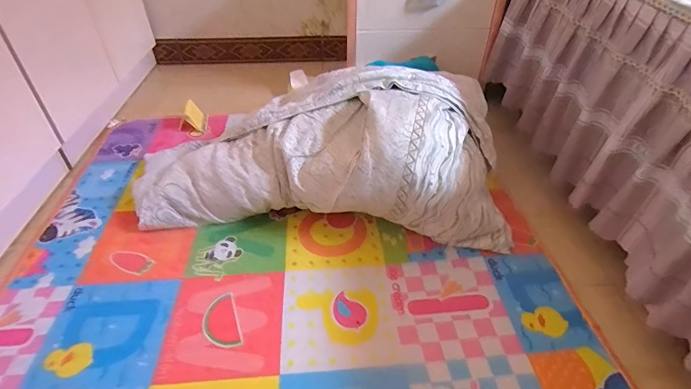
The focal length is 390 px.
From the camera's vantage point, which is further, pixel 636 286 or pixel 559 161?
pixel 559 161

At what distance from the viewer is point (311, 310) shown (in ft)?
2.480

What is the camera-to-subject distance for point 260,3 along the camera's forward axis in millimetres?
1527

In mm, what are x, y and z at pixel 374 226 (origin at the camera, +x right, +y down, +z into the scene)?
(68, 76, 924)

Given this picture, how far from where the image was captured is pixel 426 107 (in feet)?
2.579

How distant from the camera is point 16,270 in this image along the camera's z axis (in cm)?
83.8

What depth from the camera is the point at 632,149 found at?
2.461ft

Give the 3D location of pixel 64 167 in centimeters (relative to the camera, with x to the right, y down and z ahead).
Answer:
(-76.2, -7.3, 106.4)

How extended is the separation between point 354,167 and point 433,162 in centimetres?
14.8

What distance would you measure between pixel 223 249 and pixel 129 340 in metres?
0.245

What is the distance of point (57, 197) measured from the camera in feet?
3.409

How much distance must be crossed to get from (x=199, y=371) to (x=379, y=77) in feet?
2.259

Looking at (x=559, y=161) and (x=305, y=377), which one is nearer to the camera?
(x=305, y=377)

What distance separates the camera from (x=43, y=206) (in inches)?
39.29

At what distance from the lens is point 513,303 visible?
0.776 meters

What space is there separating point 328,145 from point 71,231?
25.40 inches

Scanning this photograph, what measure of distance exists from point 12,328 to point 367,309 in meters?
0.664

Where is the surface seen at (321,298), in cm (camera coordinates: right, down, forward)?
(-4.9, 20.7, 78.2)

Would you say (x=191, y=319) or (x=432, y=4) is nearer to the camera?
(x=191, y=319)

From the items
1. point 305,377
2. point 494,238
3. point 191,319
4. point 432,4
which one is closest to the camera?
point 305,377

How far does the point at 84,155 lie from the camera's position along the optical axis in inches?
45.57

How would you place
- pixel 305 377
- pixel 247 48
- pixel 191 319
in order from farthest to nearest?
pixel 247 48 > pixel 191 319 > pixel 305 377

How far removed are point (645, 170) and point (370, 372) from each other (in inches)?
24.27
